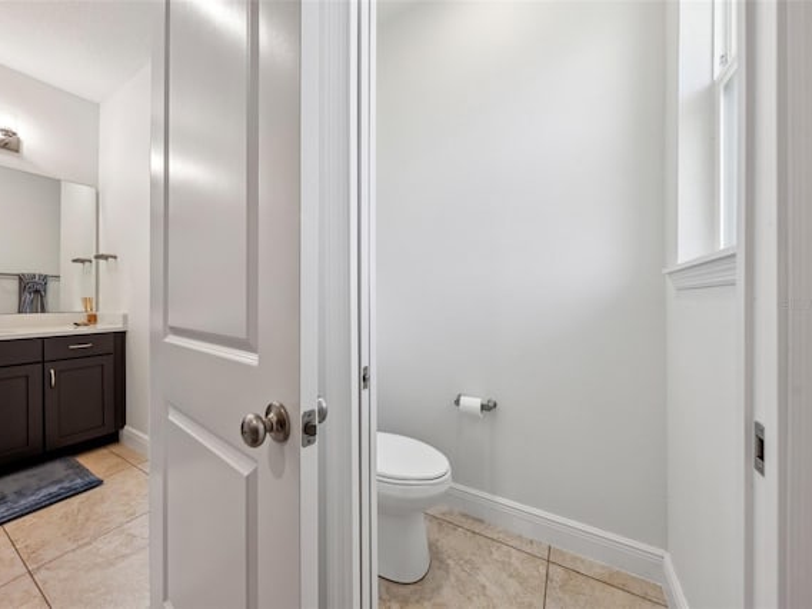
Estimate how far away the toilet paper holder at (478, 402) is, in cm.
164.0
